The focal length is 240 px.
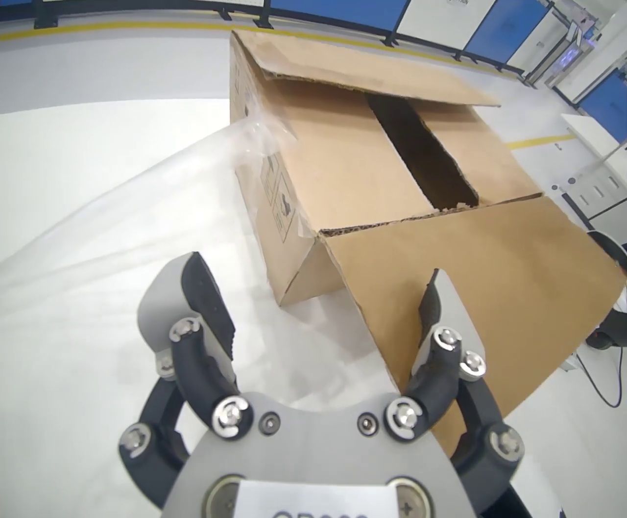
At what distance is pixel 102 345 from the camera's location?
0.688ft

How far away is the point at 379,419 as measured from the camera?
0.203 ft

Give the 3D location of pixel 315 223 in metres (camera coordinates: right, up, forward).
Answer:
(-0.002, 0.022, 0.144)

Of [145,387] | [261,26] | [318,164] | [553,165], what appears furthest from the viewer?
[553,165]

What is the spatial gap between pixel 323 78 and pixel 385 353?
200 mm

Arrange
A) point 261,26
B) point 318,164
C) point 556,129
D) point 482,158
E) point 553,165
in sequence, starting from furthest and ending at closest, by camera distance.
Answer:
point 556,129 > point 553,165 > point 261,26 > point 482,158 > point 318,164

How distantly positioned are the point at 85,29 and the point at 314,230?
7.417 feet

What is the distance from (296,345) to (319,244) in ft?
0.520

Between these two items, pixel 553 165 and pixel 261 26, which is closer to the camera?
pixel 261 26

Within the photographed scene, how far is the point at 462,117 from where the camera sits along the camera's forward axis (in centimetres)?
29.1

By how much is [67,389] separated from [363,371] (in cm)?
28.7

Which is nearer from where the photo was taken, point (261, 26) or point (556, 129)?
point (261, 26)

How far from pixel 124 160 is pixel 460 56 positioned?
14.727 feet

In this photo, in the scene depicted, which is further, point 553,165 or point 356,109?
point 553,165

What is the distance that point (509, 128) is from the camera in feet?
8.484

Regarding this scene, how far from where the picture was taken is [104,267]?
23.8 cm

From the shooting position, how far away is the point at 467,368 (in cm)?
7.9

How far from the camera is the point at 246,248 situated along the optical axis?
0.971 feet

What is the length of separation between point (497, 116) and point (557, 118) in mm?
2362

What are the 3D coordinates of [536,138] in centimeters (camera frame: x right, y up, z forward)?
(273.0, 152.8, 274.8)

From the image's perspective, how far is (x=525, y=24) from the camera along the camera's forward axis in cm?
297.0

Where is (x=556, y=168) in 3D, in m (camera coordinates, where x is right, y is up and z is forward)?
(2.721, 1.048, 2.489)

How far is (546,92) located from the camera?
4.316m
